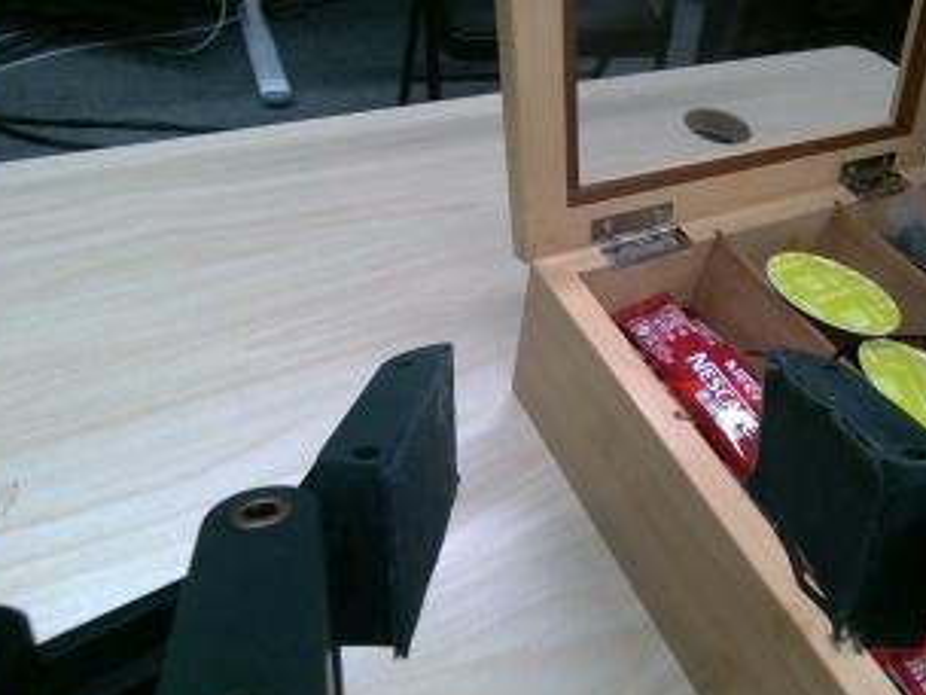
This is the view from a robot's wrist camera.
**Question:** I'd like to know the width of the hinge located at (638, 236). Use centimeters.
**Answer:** About 2.0 cm.

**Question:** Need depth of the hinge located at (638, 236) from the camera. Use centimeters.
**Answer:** About 25.7 cm.

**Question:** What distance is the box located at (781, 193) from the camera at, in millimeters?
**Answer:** About 288 mm.

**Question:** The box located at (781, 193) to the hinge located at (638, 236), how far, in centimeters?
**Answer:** About 7.7 cm.

